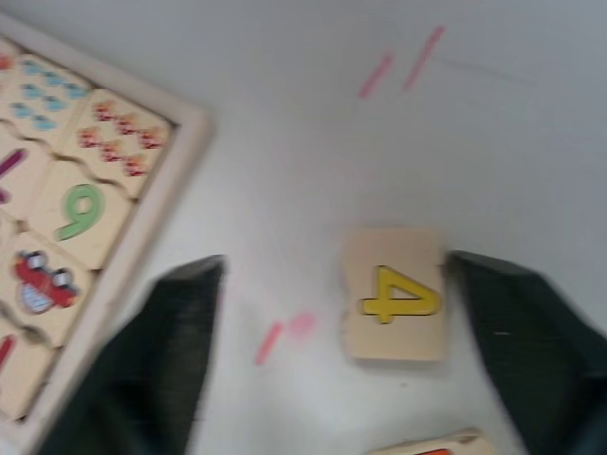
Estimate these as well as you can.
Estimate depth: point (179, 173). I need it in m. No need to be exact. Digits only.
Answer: 0.12
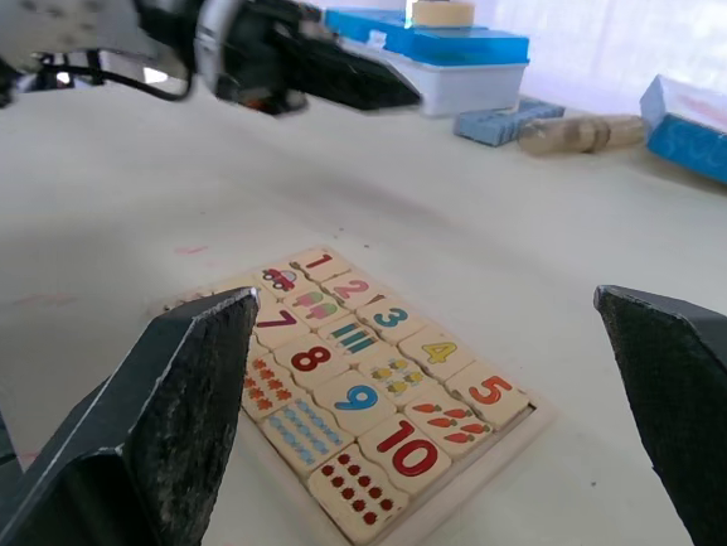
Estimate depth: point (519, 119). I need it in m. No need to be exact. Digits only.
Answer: 0.59
